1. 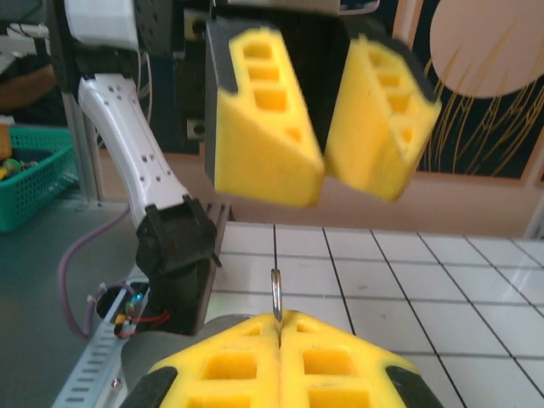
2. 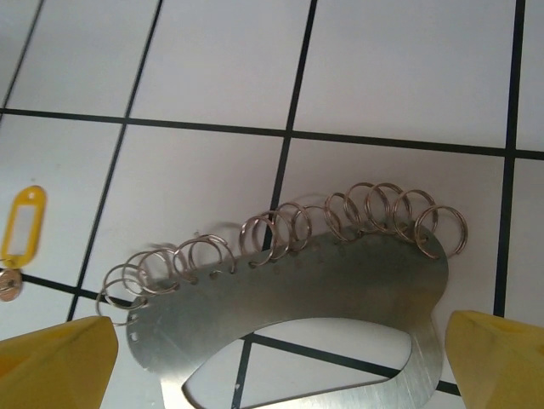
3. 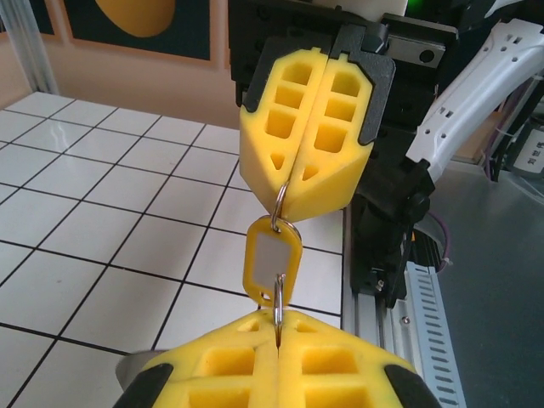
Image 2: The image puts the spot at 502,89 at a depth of fifteen centimetres.
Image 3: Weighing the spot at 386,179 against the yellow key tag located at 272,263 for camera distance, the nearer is the yellow key tag located at 272,263.
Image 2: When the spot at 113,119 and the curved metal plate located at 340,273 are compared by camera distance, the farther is the spot at 113,119.
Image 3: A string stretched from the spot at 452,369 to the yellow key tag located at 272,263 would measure thirty-six centimetres.
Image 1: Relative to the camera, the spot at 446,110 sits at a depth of sixty-seven centimetres.
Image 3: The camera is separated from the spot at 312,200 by twelve centimetres.
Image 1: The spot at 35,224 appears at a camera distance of sixty-two centimetres.
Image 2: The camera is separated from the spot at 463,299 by fourteen centimetres.
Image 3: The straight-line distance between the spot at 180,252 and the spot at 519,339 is forty-four centimetres.
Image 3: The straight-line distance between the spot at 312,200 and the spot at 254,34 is nine centimetres.
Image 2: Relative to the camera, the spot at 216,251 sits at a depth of seventeen centimetres.
